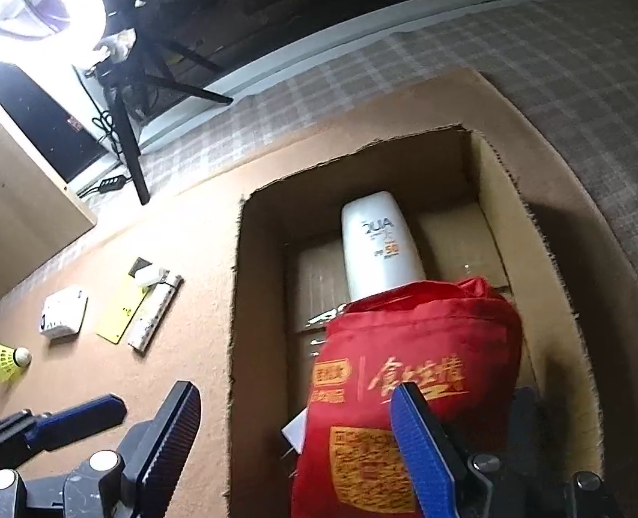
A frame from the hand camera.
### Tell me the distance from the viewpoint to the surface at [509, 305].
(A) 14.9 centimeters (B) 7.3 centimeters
(A)

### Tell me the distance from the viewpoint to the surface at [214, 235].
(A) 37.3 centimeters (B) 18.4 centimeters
(A)

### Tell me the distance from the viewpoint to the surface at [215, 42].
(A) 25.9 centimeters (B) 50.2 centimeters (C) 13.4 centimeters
(B)

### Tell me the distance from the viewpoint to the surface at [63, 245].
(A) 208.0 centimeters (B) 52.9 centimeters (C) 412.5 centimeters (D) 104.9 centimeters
(B)

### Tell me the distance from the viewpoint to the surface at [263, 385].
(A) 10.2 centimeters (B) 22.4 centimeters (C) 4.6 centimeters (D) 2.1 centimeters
(B)

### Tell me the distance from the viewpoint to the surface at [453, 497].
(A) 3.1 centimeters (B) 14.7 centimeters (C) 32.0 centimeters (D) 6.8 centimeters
(D)

